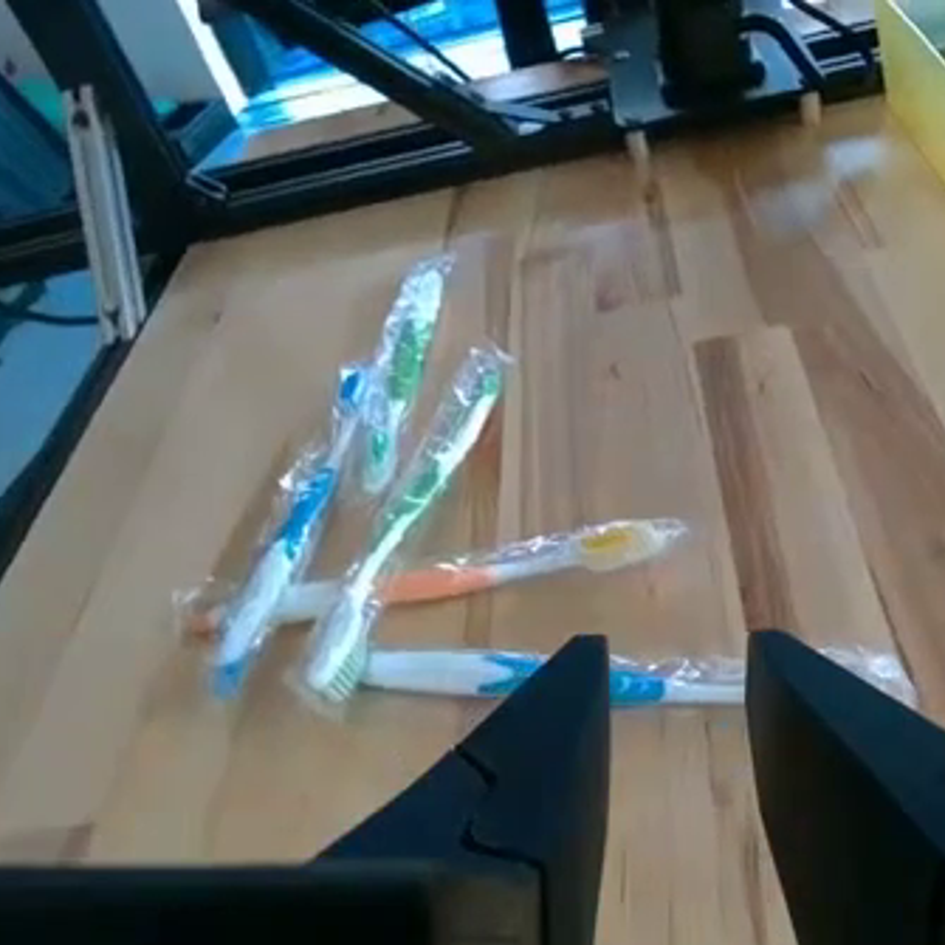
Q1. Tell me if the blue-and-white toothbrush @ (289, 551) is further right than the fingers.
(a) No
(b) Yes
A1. (a)

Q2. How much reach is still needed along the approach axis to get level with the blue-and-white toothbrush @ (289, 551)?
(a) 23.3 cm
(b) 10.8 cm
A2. (a)

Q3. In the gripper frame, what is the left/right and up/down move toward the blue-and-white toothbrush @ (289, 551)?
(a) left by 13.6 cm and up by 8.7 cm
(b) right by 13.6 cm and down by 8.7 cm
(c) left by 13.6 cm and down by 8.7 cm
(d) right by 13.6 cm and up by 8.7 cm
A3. (c)

